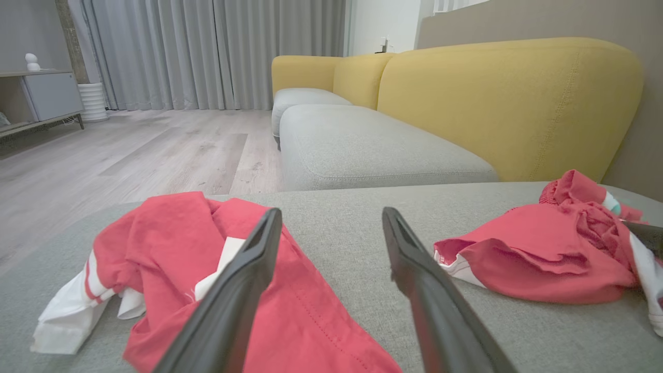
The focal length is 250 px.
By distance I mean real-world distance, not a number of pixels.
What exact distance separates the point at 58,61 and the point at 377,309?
354.7cm

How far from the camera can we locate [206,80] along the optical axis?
312.9cm

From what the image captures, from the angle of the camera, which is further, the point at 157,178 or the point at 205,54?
the point at 205,54

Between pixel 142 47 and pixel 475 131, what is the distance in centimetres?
367.3

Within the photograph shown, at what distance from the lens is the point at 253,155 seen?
1692mm

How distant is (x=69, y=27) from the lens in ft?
6.806

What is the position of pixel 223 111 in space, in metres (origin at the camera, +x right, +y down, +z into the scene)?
(-1.344, -1.074, 3.121)

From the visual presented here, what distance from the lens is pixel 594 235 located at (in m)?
0.245

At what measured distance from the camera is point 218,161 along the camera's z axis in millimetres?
1577

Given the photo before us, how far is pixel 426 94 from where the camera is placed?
3.556 feet

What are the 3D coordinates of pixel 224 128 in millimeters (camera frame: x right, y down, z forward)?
(-1016, -659, 2374)

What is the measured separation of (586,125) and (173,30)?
3.753 m

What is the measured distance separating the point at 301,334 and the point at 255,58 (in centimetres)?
363.9

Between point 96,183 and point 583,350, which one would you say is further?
point 96,183

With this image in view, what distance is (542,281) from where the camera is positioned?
0.213 metres

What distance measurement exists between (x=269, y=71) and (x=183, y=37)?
102.3 cm

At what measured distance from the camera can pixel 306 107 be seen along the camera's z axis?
1348 mm

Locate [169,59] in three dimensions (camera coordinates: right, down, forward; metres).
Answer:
(-1.940, -1.651, 2.940)

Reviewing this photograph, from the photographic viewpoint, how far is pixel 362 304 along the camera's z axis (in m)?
0.209

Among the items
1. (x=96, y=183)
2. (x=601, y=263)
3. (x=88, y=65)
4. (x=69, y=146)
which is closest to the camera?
(x=601, y=263)

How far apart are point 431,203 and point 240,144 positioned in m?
1.814

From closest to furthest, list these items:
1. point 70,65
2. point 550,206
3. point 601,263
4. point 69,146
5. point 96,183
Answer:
point 601,263
point 550,206
point 96,183
point 69,146
point 70,65

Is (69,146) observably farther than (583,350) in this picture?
Yes
